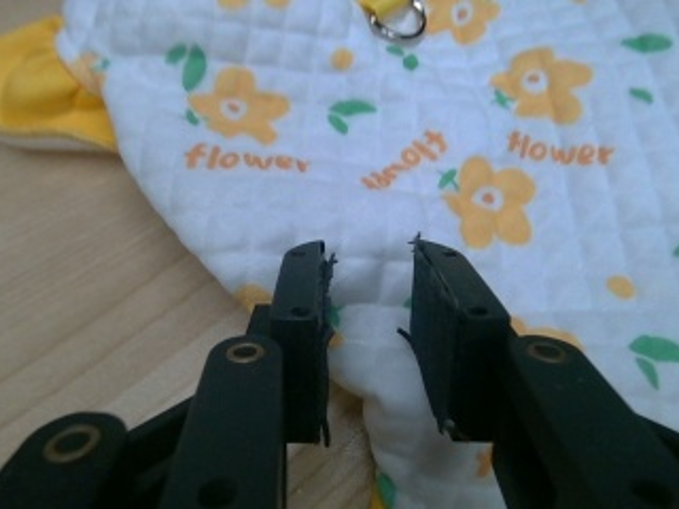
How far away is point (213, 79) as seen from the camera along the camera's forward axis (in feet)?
0.409

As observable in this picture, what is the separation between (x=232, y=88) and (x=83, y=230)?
6.0 cm

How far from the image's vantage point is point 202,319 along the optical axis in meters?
0.121

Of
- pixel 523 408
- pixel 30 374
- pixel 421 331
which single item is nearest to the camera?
pixel 523 408

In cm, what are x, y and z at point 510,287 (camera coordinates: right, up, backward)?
(3.8, -0.7, -10.3)

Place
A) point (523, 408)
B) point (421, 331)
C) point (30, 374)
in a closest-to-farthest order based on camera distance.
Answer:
1. point (523, 408)
2. point (421, 331)
3. point (30, 374)

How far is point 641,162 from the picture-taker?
13.1 cm

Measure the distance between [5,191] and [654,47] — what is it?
0.206 metres

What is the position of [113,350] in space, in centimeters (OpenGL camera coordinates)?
(-5.8, -2.5, -11.7)

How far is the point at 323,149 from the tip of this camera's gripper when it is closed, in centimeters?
3.6

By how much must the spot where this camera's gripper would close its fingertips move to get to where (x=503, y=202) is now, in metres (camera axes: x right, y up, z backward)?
(0.040, 0.022, -0.015)

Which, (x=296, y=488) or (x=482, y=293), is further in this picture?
(x=296, y=488)

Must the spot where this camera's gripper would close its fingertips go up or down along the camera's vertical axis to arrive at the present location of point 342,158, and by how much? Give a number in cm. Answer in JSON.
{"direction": "up", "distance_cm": 3.2}

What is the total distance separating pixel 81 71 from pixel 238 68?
0.044 m

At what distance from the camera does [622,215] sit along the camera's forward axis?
5.02 inches

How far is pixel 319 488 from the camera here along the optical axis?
0.343ft

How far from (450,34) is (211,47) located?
86mm

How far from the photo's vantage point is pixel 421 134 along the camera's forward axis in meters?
0.126

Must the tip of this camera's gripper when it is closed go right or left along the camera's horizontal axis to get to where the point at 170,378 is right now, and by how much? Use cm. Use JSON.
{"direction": "left", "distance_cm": 4.8}

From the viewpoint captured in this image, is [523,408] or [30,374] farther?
[30,374]

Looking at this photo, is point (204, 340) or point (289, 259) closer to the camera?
point (289, 259)

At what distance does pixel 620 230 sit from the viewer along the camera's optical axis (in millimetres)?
124

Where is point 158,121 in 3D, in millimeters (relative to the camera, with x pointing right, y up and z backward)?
(-44, 32, -110)

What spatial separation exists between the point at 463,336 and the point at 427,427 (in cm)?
2.1

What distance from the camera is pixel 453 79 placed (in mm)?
150

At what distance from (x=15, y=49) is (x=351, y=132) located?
0.379 ft

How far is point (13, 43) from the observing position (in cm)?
14.6
